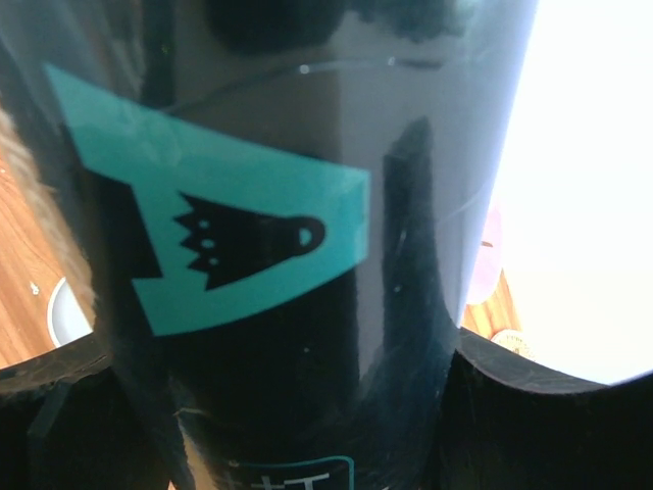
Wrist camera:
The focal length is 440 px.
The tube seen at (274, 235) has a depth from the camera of 5.0 cm.
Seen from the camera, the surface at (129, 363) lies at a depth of 6.5 cm.
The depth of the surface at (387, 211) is 5.3 cm.
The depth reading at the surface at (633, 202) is 57.3 cm.
